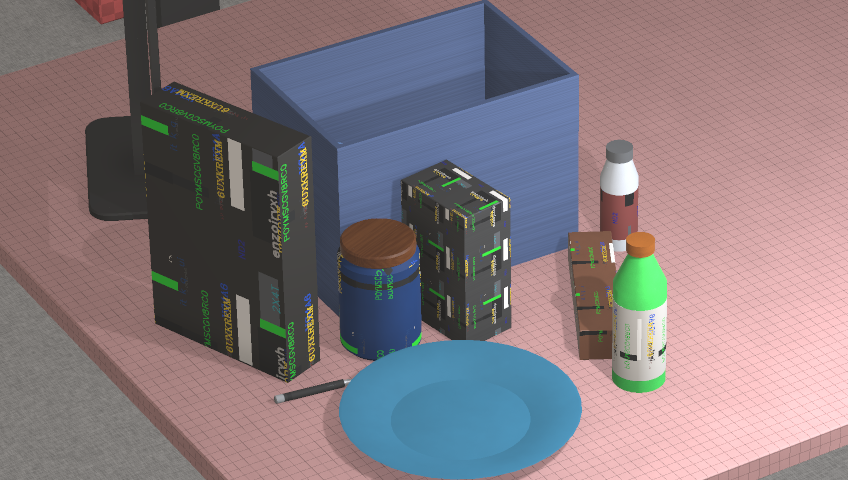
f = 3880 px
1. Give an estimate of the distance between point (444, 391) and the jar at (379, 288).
about 13 centimetres
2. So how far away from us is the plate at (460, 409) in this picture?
about 407 centimetres
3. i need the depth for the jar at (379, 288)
about 410 centimetres
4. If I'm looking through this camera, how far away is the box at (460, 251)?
about 411 centimetres
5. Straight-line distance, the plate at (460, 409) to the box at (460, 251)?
about 17 centimetres
